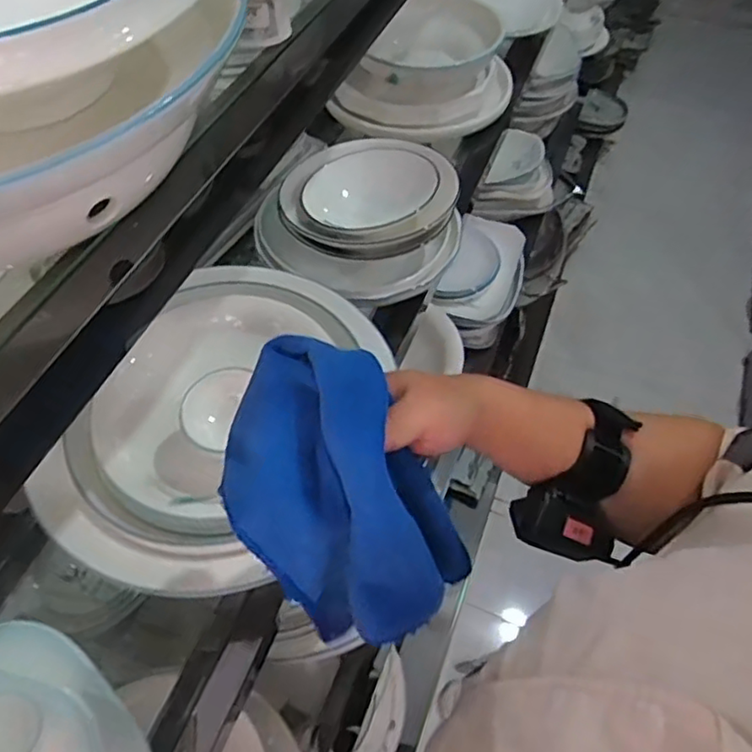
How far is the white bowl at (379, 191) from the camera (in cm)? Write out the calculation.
Endpoints: (277, 198), (458, 198)
Actual size ~ 22.0 cm
Apparent size = 458 - 277 = 181 px
Focal length ~ 630 px
Distance from the camera = focal length * actual size / apparent size = 630 * 22.0 / 181 = 76.6 cm
